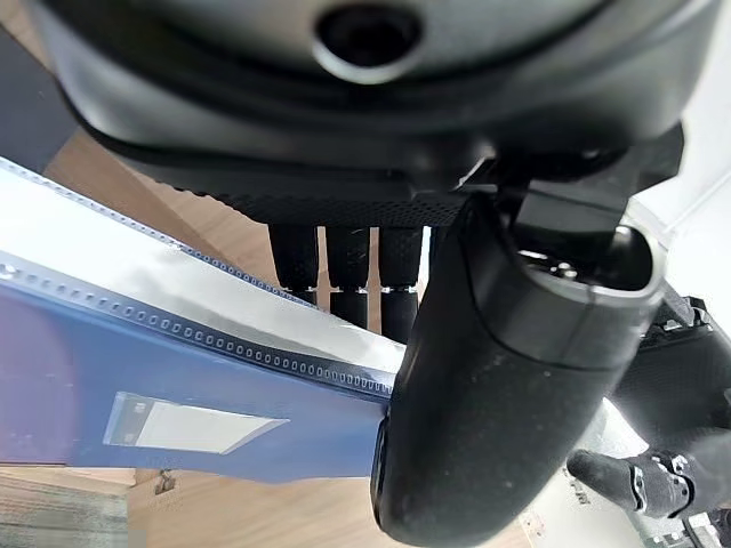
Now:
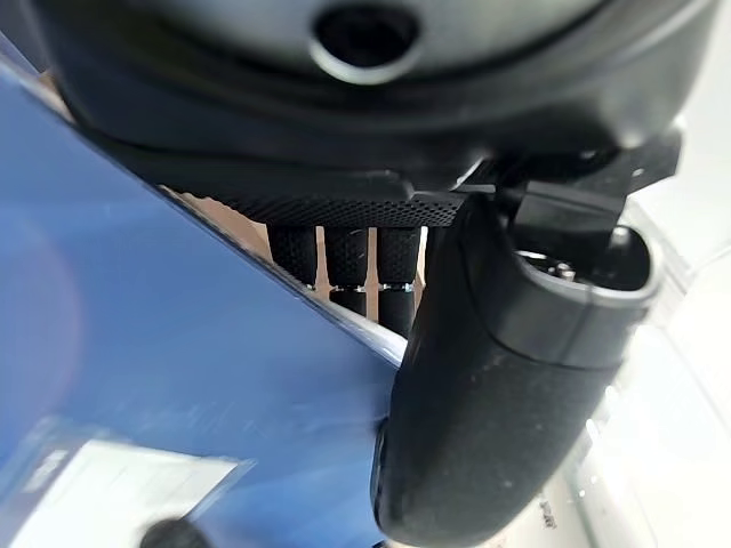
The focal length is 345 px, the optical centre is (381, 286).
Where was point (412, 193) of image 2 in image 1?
on the gripper
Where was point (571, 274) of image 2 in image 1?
on the gripper
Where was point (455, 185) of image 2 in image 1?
on the gripper
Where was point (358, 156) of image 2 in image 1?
on the gripper
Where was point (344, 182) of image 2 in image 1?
on the gripper
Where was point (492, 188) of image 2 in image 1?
on the gripper
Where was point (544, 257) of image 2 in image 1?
on the gripper
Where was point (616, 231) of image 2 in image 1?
on the gripper
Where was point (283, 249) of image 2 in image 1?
on the gripper
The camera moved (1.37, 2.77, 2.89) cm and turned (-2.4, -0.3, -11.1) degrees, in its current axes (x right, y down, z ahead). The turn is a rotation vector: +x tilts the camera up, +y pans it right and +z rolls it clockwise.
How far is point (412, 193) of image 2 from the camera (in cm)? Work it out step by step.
In image 1: it moves with the camera, so can't triangulate
Depth by eye ≈ 6.1 cm
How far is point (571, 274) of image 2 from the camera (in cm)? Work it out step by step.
In image 1: it moves with the camera, so can't triangulate
Depth by eye ≈ 5.6 cm
